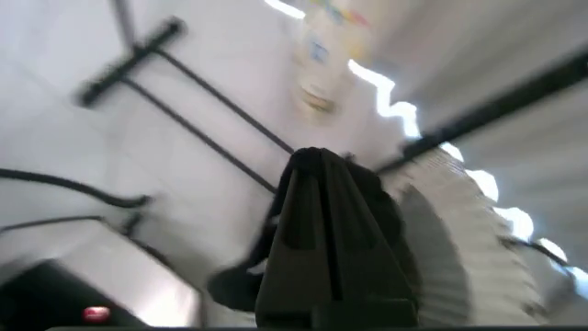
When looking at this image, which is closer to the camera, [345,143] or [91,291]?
[91,291]

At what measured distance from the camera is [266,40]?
3.666 ft

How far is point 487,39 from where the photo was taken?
3.154 feet

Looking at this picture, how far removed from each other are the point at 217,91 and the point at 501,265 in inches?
36.16

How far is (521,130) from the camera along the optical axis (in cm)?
109.6

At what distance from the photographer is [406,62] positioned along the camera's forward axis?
1199 mm

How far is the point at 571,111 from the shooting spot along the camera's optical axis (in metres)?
0.960

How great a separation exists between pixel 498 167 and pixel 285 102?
0.940 meters

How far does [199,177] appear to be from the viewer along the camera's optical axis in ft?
2.937

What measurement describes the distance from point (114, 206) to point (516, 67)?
1.260 metres

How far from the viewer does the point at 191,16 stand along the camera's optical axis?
1.050 meters

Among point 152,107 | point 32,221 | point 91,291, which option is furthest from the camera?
point 152,107

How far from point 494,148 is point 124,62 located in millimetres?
1389

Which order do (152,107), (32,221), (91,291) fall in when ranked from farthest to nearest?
(152,107)
(32,221)
(91,291)

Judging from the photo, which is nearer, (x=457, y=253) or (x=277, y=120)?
(x=457, y=253)

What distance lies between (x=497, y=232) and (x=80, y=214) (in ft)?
3.301

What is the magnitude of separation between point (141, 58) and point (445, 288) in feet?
3.563

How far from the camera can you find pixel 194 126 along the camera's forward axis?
937 millimetres

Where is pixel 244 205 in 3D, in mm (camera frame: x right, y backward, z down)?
(-144, -914, 122)

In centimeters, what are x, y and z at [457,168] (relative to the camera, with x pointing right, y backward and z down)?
(36.4, -65.8, 0.7)

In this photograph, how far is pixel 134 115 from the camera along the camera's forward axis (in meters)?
0.888

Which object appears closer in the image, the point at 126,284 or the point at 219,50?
the point at 126,284

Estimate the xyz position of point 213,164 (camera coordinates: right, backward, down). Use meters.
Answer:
(-0.241, -0.921, -0.004)
